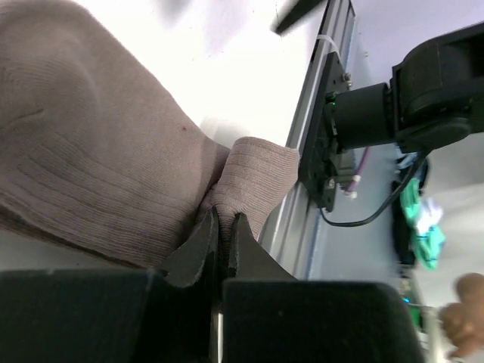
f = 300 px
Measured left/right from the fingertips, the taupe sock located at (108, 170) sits 4.6 centimeters left.
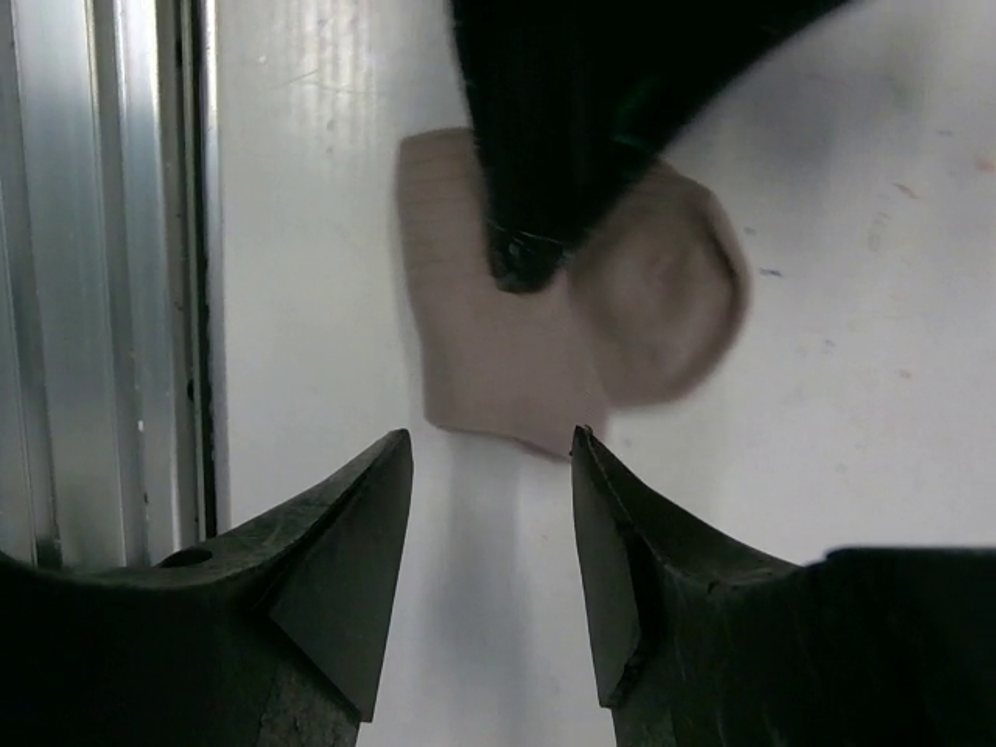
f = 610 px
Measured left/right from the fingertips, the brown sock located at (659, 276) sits 5.4 centimeters right.
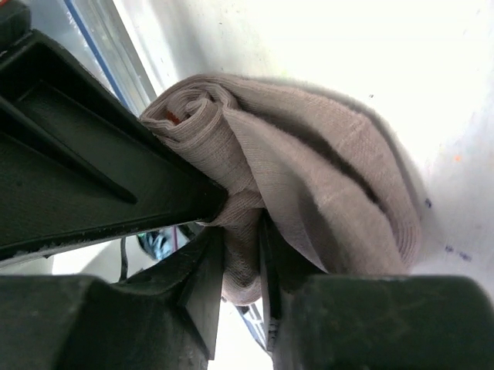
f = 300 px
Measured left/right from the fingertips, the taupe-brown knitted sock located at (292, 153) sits 1.6 centimeters right.
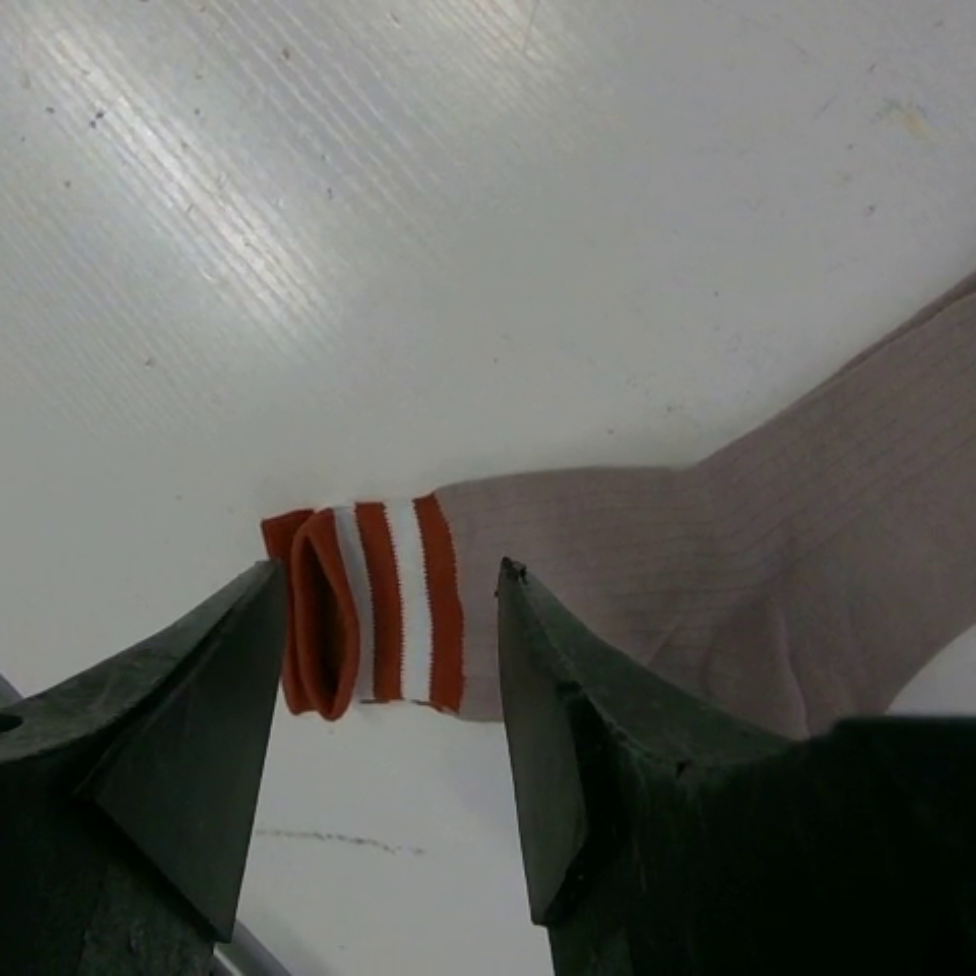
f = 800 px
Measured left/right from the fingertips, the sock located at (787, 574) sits 10.9 centimeters right.
